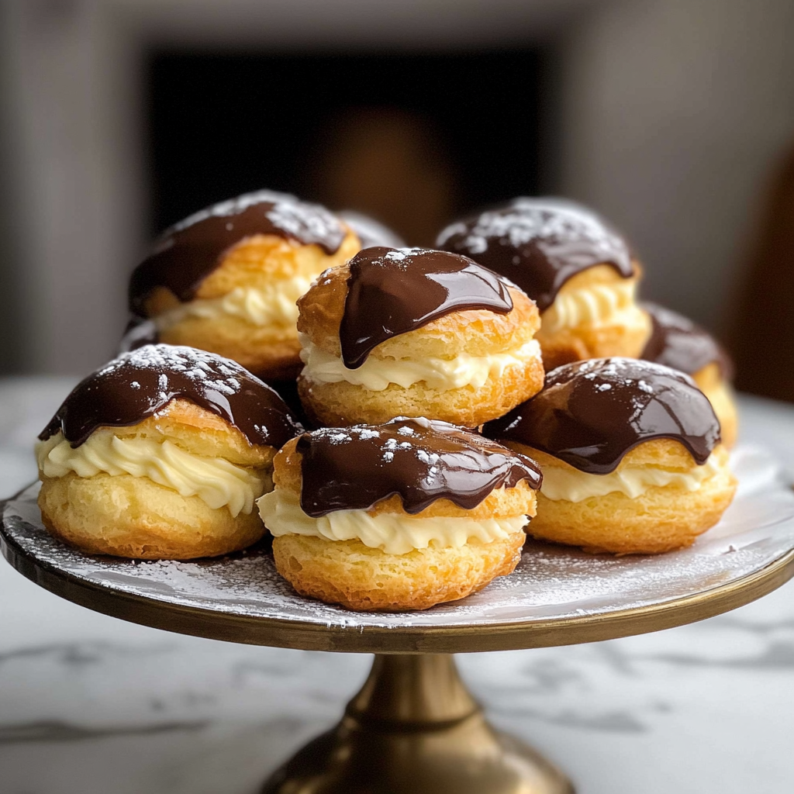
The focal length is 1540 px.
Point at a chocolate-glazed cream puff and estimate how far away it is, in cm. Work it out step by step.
Position in the image: (398, 513)
Edge pixels: (265, 520), (534, 505)
Span in the image = sqrt((534 - 265)**2 + (520 - 505)**2) = 269 px
Actual span ~ 7.2 cm
Depth = focal length * actual span / span in the image = 1540 * 7.2 / 269 = 41.2 cm
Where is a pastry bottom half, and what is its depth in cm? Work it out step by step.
Position in the image: (390, 571)
Edge pixels: (280, 571), (514, 568)
Span in the image = sqrt((514 - 280)**2 + (571 - 568)**2) = 234 px
Actual span ~ 6.2 cm
Depth = focal length * actual span / span in the image = 1540 * 6.2 / 234 = 40.8 cm
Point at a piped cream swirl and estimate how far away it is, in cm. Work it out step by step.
Position in the image: (383, 526)
Edge pixels: (261, 515), (521, 529)
Span in the image = sqrt((521 - 261)**2 + (529 - 515)**2) = 260 px
Actual span ~ 6.9 cm
Depth = focal length * actual span / span in the image = 1540 * 6.9 / 260 = 40.9 cm
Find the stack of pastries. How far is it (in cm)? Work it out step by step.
Position in the image: (393, 405)
Edge pixels: (55, 415), (731, 395)
Span in the image = sqrt((731 - 55)**2 + (415 - 395)**2) = 676 px
Actual span ~ 19.5 cm
Depth = focal length * actual span / span in the image = 1540 * 19.5 / 676 = 44.4 cm
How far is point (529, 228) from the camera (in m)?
0.495
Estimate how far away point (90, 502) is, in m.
0.434
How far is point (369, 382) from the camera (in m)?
0.429
